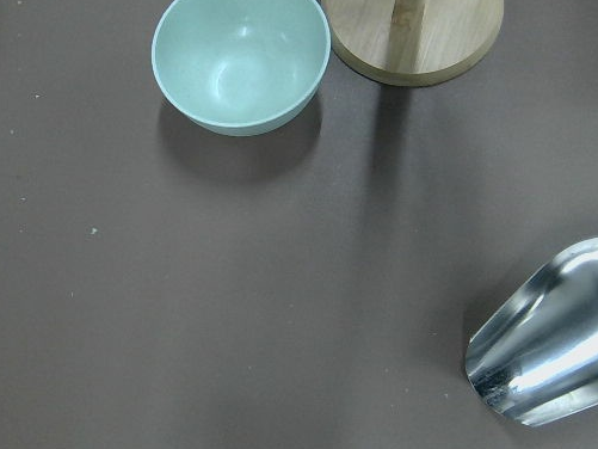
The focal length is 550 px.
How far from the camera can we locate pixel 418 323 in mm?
401

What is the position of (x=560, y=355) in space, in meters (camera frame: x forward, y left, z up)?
(0.366, -0.171, -0.086)

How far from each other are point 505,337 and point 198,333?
21.6 centimetres

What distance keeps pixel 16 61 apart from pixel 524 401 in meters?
0.492

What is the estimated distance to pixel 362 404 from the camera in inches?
15.25

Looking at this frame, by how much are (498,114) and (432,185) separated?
0.261ft

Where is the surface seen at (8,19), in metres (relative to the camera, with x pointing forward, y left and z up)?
(0.498, 0.265, 0.187)

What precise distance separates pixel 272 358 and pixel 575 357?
20.3cm

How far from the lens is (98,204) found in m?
0.442

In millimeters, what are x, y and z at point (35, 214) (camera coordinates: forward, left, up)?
(443, 215, 8)

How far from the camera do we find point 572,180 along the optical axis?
0.425 m

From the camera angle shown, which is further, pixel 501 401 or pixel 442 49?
pixel 442 49

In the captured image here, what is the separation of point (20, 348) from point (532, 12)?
490 millimetres

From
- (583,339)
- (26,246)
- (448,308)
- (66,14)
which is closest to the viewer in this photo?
(583,339)

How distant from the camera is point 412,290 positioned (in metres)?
0.408

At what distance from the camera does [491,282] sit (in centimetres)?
40.7

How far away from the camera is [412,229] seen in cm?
42.1

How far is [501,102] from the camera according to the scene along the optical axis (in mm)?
447

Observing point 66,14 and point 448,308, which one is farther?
point 66,14

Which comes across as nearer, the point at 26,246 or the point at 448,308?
the point at 448,308

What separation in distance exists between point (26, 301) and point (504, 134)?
395 mm

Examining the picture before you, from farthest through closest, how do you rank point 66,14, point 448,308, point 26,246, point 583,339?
point 66,14 → point 26,246 → point 448,308 → point 583,339

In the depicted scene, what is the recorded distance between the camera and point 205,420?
390mm
